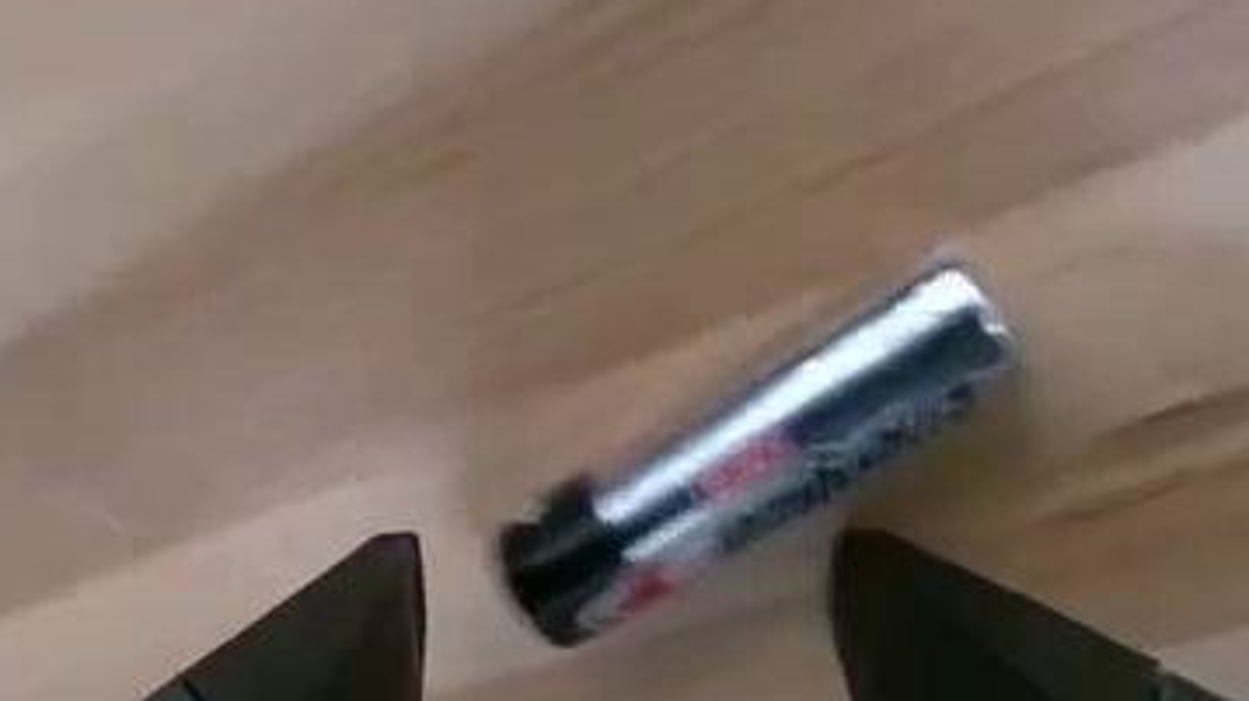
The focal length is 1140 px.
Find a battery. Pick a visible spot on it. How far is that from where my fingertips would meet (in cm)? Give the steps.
Where the fingertips would meet: pixel (657, 577), depth ≈ 10.9 cm
Battery: pixel (636, 528), depth ≈ 10.3 cm
Forward = object depth - fingertip depth = 10.3 - 10.9 = -0.6 cm
Right of the fingertips ≈ -0.2 cm
Down from the fingertips ≈ -0.5 cm
Distance = √(forward² + right² + down²) = √((-0.6)² + (-0.2)² + (-0.5)²) = 0.8 cm
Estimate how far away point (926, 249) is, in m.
0.099
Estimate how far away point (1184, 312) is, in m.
0.095
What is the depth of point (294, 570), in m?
0.125
